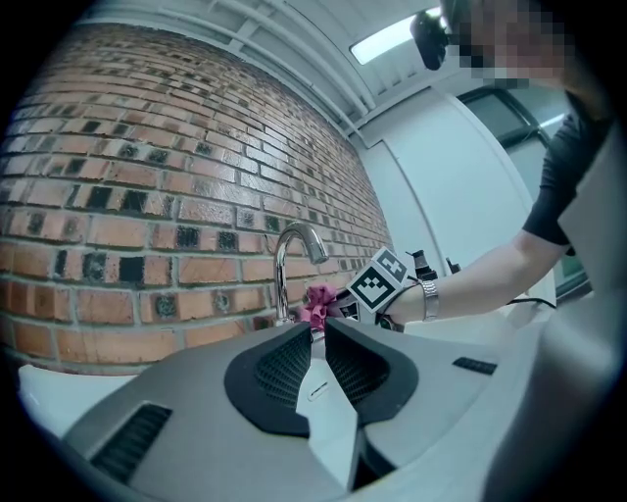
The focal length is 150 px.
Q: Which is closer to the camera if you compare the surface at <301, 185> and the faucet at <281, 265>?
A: The faucet at <281, 265>
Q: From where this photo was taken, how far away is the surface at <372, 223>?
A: 107.6 cm
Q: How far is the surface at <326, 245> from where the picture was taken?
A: 54.3 cm
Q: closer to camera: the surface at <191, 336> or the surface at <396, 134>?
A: The surface at <191, 336>
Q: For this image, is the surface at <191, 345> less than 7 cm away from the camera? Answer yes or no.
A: No
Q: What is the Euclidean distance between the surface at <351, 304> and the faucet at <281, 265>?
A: 14.6 cm
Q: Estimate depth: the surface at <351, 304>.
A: 25.4 cm
